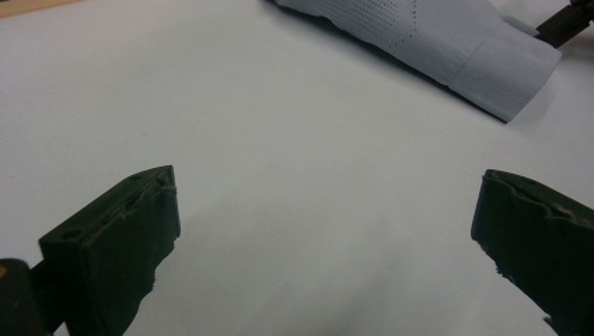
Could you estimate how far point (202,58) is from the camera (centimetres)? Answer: approx. 26.6 cm
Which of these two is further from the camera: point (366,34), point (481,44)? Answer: point (366,34)
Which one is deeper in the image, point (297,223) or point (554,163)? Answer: point (554,163)
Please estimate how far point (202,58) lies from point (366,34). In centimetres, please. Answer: approx. 14.9 cm
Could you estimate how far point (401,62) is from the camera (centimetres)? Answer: approx. 28.7 cm
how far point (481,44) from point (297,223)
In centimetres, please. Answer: approx. 20.6 cm
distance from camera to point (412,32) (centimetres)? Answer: approx. 25.8 cm
